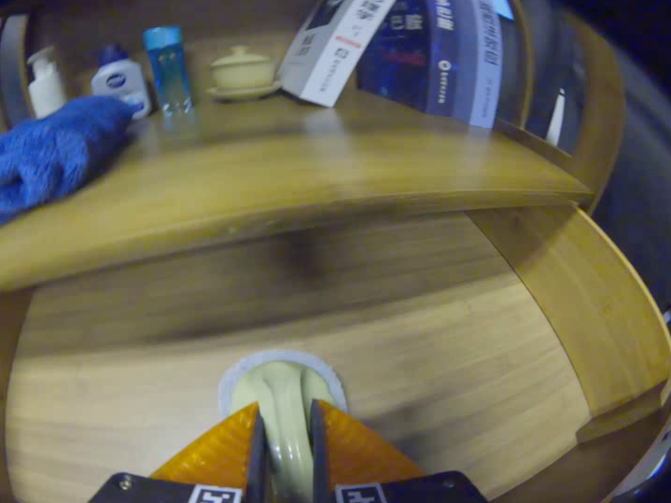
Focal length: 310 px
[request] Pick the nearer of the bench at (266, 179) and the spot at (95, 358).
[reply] bench at (266, 179)
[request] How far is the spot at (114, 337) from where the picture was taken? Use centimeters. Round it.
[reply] 18
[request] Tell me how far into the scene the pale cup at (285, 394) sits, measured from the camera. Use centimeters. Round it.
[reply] 12
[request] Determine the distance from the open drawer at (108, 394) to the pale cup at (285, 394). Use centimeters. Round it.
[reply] 14
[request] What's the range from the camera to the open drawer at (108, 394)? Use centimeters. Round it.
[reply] 14
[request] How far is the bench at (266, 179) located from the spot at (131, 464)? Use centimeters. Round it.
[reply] 20
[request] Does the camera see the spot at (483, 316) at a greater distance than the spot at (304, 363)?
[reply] Yes
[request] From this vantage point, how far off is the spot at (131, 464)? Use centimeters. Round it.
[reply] 11
